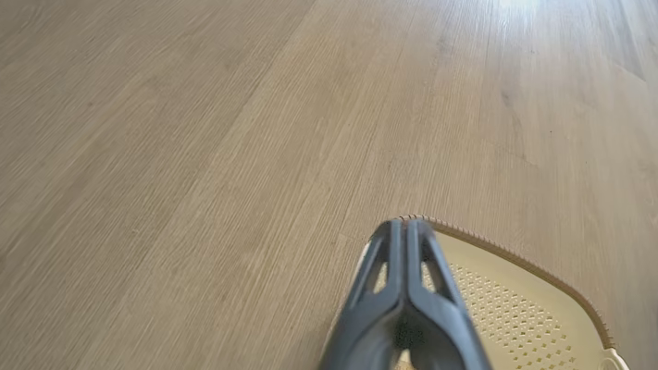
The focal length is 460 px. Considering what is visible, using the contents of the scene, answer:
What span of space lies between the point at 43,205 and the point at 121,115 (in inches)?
5.77

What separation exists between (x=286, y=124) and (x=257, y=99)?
57 millimetres

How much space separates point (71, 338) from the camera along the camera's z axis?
1.532 ft

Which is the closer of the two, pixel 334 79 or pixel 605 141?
pixel 334 79

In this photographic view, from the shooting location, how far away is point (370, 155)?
2.296 feet

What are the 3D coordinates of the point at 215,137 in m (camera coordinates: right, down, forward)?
(-0.148, -0.064, 0.640)

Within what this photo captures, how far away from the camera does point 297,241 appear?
1.924 feet

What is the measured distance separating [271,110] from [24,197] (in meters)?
0.308

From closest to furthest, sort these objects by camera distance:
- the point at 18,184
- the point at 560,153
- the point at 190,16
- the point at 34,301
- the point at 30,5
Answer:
1. the point at 34,301
2. the point at 18,184
3. the point at 30,5
4. the point at 190,16
5. the point at 560,153

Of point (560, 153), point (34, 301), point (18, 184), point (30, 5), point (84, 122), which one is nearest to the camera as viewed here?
point (34, 301)

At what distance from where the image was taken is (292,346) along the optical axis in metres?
0.512

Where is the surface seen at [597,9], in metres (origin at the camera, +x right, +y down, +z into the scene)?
(0.869, -0.579, 1.336)

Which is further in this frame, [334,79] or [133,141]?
[334,79]

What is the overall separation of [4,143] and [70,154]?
0.064 metres

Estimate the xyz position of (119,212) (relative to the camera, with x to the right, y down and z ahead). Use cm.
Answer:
(-22.7, 3.0, 55.0)

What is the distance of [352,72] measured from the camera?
31.26 inches

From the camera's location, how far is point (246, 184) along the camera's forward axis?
61.4 centimetres

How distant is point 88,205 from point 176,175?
96 millimetres

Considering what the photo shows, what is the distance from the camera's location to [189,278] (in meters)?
0.527

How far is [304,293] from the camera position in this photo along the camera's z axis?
55.0 centimetres

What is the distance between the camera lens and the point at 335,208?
2.066 ft

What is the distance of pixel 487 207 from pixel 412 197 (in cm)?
13.6

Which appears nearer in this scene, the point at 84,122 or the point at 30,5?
the point at 84,122
